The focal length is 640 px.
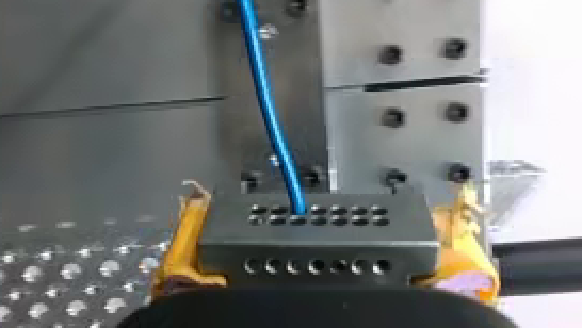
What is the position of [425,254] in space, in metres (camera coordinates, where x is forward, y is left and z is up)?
(0.108, -0.023, -0.016)

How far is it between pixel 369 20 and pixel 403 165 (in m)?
0.07

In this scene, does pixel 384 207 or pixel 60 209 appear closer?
pixel 384 207

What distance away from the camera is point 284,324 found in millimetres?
78

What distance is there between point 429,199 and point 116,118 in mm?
160

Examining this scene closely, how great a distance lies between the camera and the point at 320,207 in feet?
0.39

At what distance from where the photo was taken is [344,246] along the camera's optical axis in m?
0.11

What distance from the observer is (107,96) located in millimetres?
318

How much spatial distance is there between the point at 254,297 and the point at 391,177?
9.27 inches

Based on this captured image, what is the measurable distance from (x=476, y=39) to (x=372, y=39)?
49 mm

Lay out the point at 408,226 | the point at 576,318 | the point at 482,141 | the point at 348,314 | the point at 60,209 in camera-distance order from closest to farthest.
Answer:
the point at 348,314
the point at 408,226
the point at 482,141
the point at 60,209
the point at 576,318

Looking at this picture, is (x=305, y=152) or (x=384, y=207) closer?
(x=384, y=207)

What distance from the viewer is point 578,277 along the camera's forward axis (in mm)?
344

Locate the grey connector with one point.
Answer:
[314,216]

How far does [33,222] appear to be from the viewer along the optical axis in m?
0.33

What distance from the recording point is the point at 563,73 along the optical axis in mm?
336

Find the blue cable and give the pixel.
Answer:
(254, 58)

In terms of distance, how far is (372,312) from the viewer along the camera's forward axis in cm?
8.0

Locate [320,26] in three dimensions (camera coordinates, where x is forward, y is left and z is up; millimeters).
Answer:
(304, -14, 65)
